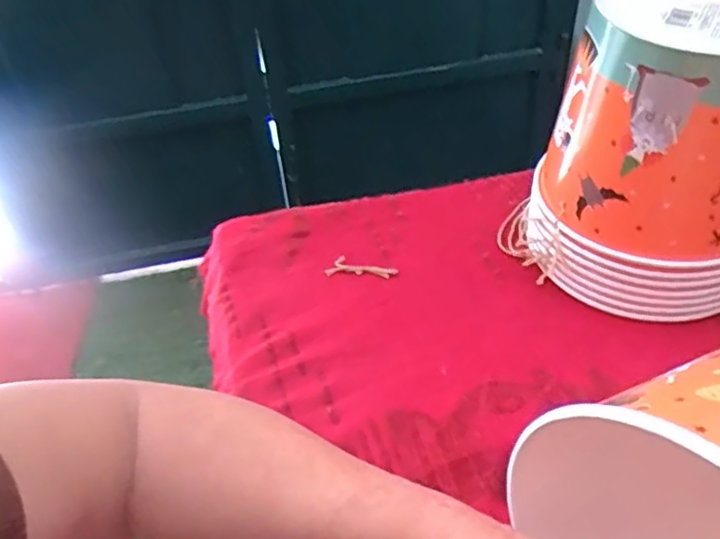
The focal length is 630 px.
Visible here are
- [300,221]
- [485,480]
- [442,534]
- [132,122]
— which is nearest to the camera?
[442,534]

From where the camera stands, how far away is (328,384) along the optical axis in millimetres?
411

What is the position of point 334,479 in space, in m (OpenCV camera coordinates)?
(-0.012, 0.097, 0.291)

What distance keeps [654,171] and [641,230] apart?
41 millimetres

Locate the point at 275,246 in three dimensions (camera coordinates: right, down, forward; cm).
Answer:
(-6.8, -1.8, 50.6)

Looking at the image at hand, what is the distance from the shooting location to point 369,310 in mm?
455

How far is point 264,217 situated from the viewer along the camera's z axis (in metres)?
0.545

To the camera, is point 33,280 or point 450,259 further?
point 33,280

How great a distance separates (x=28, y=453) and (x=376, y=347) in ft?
0.711

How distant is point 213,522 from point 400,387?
0.151m

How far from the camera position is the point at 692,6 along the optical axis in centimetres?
38.9

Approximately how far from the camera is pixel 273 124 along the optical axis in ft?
5.796

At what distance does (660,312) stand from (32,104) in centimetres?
158.6

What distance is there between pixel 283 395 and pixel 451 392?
4.30 inches

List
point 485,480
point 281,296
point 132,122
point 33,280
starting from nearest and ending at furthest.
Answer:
point 485,480, point 281,296, point 132,122, point 33,280

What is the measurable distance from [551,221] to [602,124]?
0.080 m

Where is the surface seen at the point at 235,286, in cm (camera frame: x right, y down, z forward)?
(-9.7, 1.3, 49.0)

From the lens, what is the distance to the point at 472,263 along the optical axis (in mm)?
490

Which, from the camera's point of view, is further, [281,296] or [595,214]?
[281,296]

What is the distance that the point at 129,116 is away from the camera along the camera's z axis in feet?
5.769

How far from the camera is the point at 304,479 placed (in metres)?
0.291

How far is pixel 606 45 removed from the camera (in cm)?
38.2

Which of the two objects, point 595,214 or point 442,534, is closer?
point 442,534
